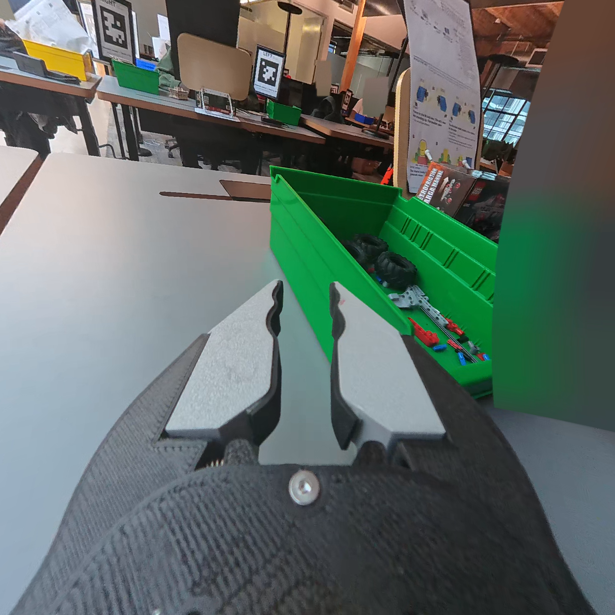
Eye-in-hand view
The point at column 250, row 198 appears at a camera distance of 50.6 centimeters.
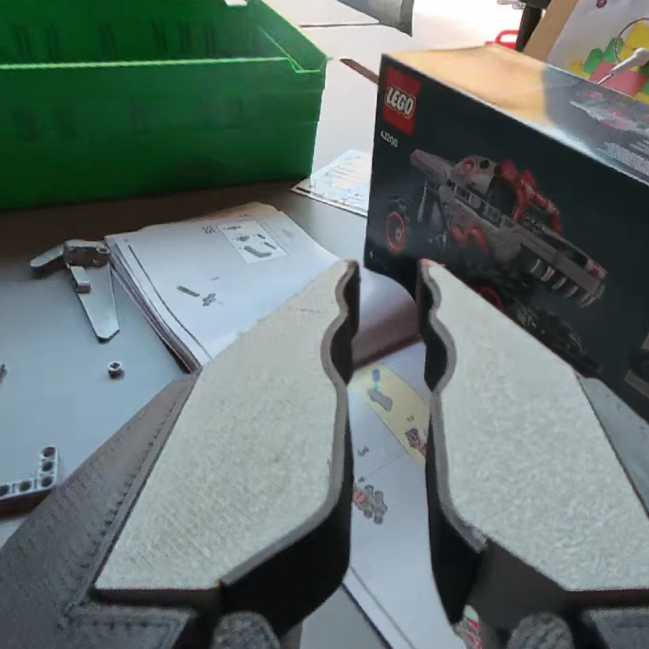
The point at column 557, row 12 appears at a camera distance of 38.3 centimeters.
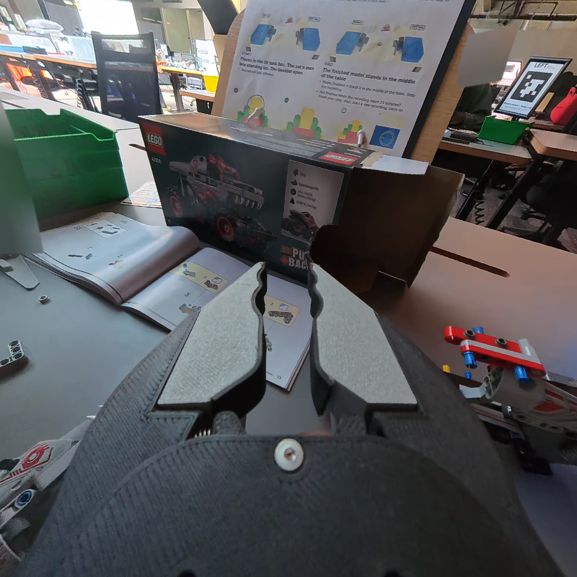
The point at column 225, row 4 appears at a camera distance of 143.5 centimeters.
